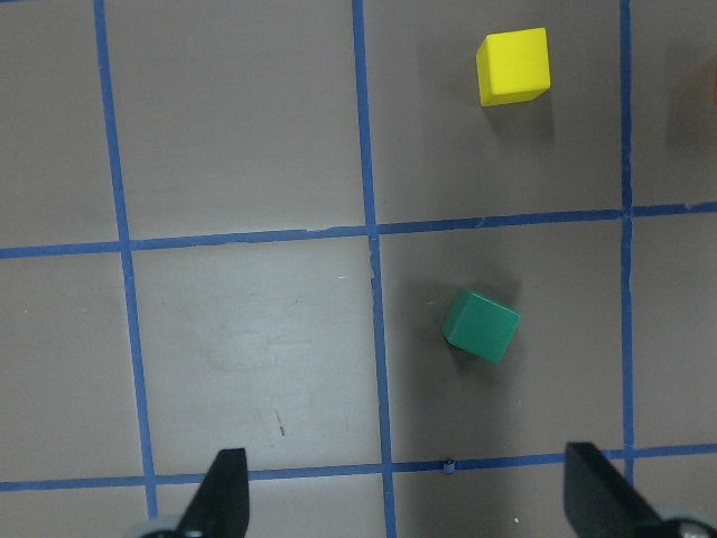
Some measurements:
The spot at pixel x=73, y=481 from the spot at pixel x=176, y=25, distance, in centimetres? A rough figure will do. 46
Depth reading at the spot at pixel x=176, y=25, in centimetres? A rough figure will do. 48
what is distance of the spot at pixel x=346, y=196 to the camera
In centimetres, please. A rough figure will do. 49
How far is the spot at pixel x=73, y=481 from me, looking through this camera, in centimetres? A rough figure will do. 53
